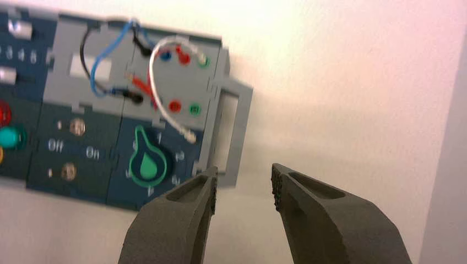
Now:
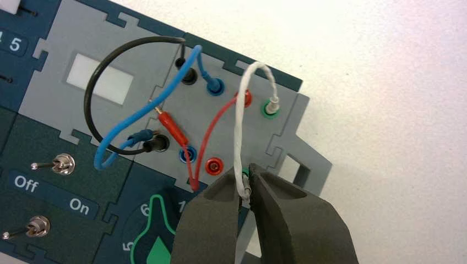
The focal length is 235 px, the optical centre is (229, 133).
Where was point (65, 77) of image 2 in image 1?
[68, 72]
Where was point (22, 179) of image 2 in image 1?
[53, 144]
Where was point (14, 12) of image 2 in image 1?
[29, 39]
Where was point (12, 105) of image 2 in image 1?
[38, 97]
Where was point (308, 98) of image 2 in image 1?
[227, 50]
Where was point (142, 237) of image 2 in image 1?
[134, 157]
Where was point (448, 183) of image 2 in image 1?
[364, 99]
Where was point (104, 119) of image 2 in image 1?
[98, 93]
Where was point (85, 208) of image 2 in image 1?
[96, 154]
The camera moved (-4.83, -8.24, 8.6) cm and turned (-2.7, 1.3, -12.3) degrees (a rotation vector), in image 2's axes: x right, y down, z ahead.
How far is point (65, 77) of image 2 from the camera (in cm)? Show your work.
In image 1: (68, 72)
Lens distortion: small
Corrected for the turn = (68, 72) rotated by (2.7, -1.3, 12.3) degrees = (76, 24)
Parallax in y = 24 − 77 = -53 px
Pixels from centre = 24 − 133 = -109 px
Depth = (focal length × move down − pixels from centre × move ahead) ÷ parallax = (235 × (-8.24) − (-109) × 8.6) ÷ (-53) = (-1936.4 − (-937.4)) ÷ (-53) = -999 ÷ (-53) = 18.8 cm
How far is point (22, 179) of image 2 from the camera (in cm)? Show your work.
In image 1: (53, 144)
Lens distortion: small
Corrected for the turn = (53, 144) rotated by (2.7, -1.3, 12.3) degrees = (47, 94)
Parallax in y = 94 − 179 = -85 px
Pixels from centre = 94 − 133 = -39 px
Depth = (focal length × move down − pixels from centre × move ahead) ÷ parallax = (235 × (-8.24) − (-39) × 8.6) ÷ (-85) = (-1936.4 − (-335.4)) ÷ (-85) = -1601 ÷ (-85) = 18.8 cm
